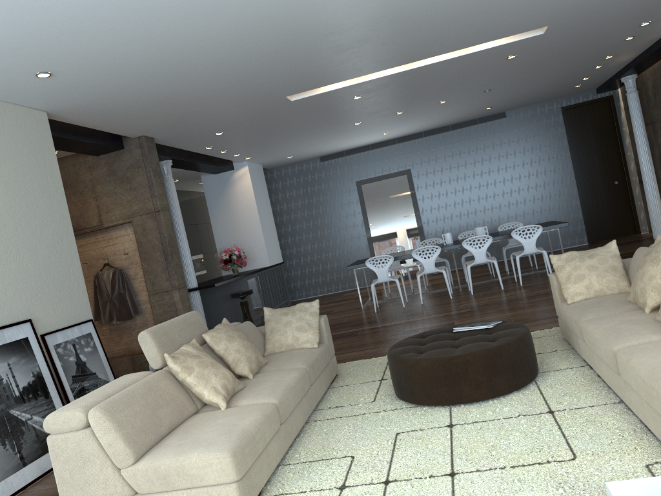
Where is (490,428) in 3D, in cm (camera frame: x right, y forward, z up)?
(92, 328, -103)

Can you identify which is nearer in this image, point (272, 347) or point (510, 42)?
point (272, 347)

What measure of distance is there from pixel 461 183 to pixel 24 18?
9.62m

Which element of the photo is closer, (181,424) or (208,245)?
(181,424)

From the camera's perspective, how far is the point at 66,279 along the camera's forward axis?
5.22 meters

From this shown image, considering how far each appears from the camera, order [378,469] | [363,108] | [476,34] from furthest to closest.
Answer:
[363,108] > [476,34] > [378,469]

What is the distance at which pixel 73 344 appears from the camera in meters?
5.06

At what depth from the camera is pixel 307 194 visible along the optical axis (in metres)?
12.6

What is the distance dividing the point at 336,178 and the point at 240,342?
8.54 m

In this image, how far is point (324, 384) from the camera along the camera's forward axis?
466 centimetres

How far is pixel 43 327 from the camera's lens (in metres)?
4.81

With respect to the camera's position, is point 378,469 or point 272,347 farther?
point 272,347

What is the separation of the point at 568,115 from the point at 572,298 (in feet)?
27.3

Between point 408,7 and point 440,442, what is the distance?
3.44 metres

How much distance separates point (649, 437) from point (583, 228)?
9.60 metres

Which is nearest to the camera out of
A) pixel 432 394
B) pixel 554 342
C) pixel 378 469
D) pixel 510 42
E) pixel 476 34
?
pixel 378 469

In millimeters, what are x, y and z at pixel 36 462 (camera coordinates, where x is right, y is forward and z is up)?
(-2153, 4191, -1567)

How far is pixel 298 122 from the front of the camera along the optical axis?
27.6 ft

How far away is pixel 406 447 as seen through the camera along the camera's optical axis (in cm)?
326

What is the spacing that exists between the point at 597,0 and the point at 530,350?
3798 mm

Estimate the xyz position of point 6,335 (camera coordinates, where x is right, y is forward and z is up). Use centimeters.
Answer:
(-248, 437, -67)

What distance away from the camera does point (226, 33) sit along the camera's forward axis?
14.7 ft

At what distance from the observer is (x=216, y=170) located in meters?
10.6
